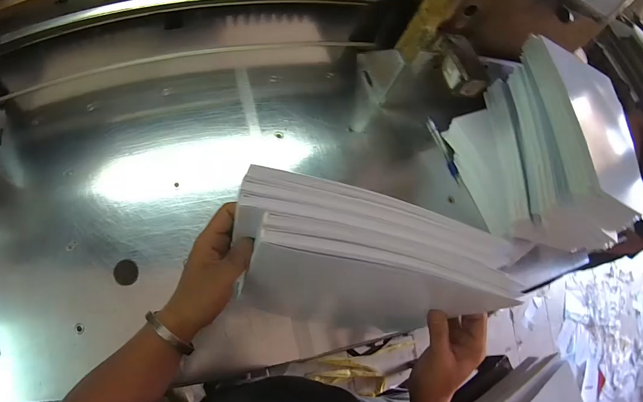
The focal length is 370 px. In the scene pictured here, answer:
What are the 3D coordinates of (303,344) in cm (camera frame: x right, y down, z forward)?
(-2.4, 21.6, 53.4)

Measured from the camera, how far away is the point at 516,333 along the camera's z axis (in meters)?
1.442

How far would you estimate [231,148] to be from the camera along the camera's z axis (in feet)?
2.018

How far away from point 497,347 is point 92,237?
1.553 metres

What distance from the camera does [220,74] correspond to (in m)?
0.661

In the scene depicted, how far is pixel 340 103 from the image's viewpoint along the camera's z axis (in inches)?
30.56

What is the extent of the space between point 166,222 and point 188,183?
7.3 centimetres

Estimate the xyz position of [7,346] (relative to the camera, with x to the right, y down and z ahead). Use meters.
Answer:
(-0.483, 0.213, 0.390)

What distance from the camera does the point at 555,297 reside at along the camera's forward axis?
1547 mm

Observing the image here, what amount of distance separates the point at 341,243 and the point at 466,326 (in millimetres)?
231

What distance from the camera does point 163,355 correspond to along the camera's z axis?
33.3 centimetres

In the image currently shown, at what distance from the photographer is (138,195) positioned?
546 mm

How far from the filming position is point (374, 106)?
73.4cm

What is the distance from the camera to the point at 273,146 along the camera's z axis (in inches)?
24.95

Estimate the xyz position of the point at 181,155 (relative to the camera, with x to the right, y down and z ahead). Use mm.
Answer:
(-230, -80, 586)
